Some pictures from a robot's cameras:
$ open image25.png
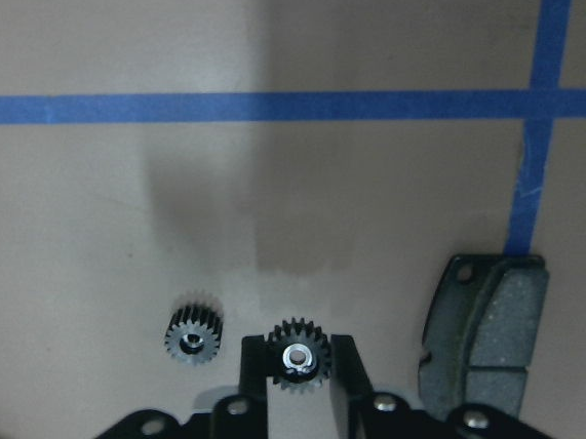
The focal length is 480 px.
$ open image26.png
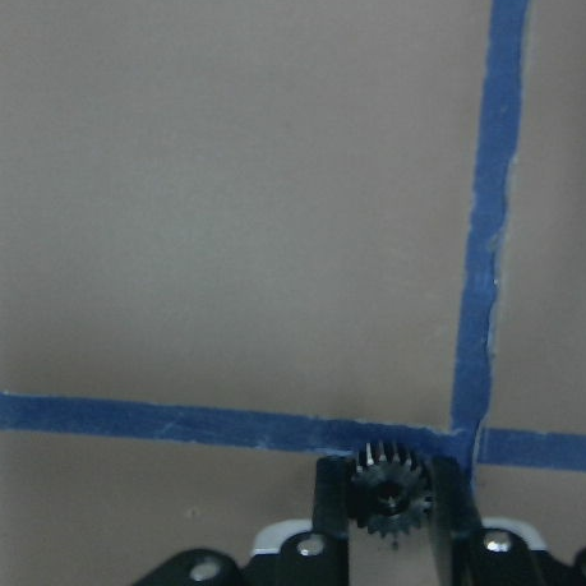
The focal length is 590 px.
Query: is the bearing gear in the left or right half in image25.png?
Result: left
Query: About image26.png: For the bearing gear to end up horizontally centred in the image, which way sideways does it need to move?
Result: left
